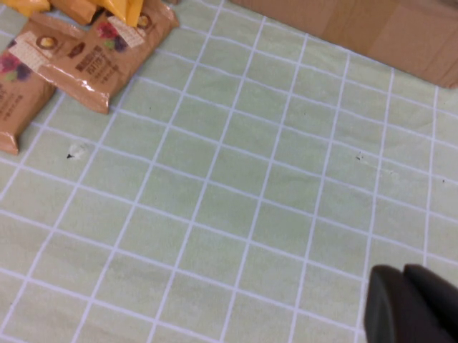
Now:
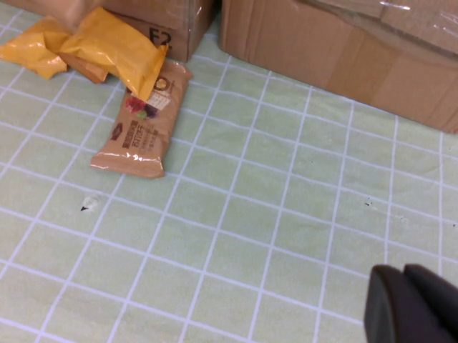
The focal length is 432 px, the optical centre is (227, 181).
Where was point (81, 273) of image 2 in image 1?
[68, 220]
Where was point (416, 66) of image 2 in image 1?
[416, 16]
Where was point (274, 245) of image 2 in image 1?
[263, 197]
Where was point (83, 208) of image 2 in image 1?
[69, 156]
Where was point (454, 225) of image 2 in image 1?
[443, 181]
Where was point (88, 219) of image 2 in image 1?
[74, 166]
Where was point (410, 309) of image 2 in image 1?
on the gripper
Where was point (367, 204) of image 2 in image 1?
[358, 158]
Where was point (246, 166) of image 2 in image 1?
[237, 117]
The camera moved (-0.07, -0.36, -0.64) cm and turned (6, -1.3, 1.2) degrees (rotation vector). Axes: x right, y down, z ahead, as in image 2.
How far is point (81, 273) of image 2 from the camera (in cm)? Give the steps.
In image 1: (68, 220)
Lens distortion: small
With the camera's turn undone = (68, 220) rotated by (-6, 1.3, -1.2) degrees = (78, 269)
Parallax in y = 269 - 273 = -4 px, too small to triangulate
Depth ≈ 34.5 cm
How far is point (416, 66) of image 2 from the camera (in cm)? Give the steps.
In image 1: (416, 16)
Lens distortion: small
With the camera's turn undone = (416, 16) rotated by (-6, 1.3, -1.2) degrees = (418, 61)
Parallax in y = 61 - 66 = -5 px, too small to triangulate
Depth ≈ 43.0 cm
